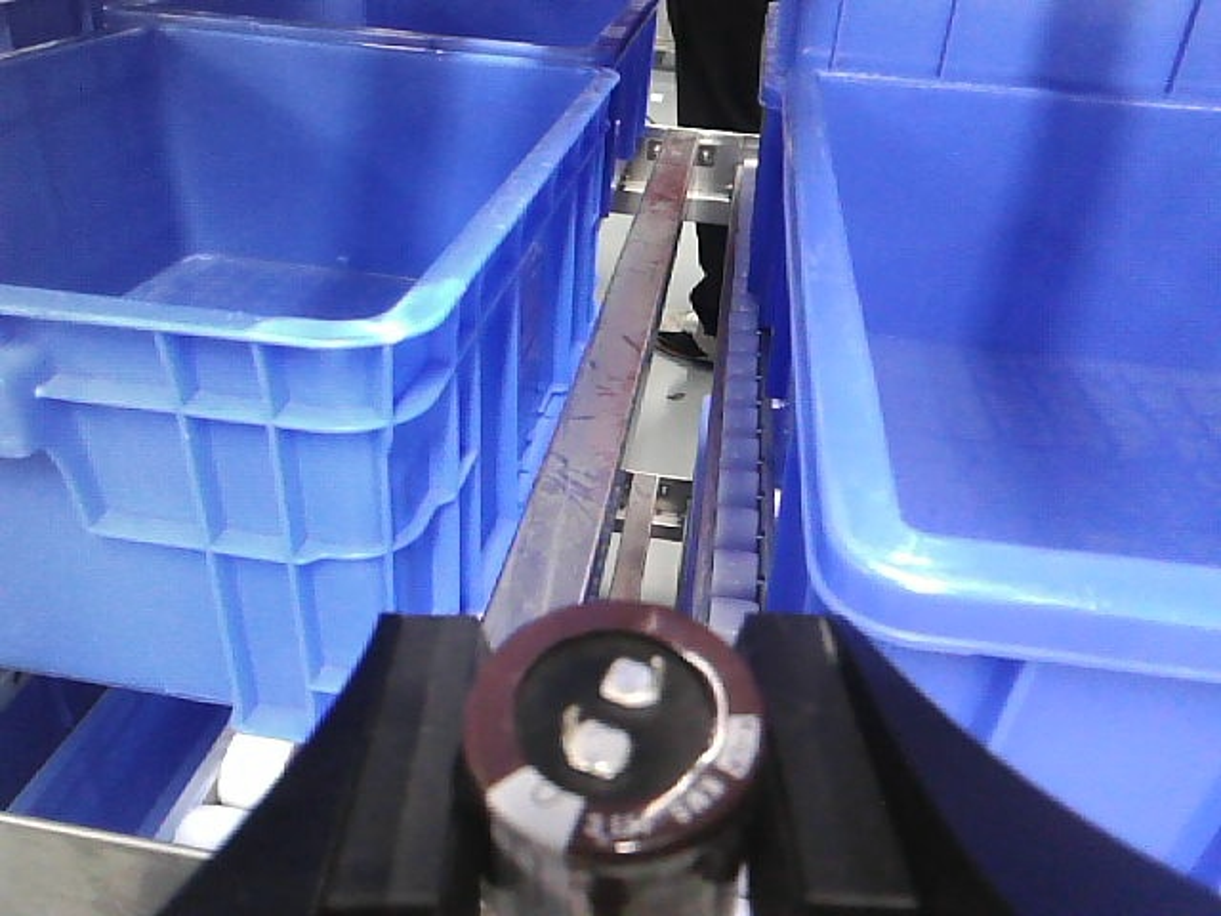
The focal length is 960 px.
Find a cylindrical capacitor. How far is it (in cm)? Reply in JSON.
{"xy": [617, 716], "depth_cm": 8.7}
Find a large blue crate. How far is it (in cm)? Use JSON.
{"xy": [298, 304], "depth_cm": 63.3}
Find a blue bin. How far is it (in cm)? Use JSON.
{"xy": [1002, 491], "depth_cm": 49.2}
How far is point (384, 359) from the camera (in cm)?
25.5
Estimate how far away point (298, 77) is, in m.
0.604
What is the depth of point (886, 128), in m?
0.560
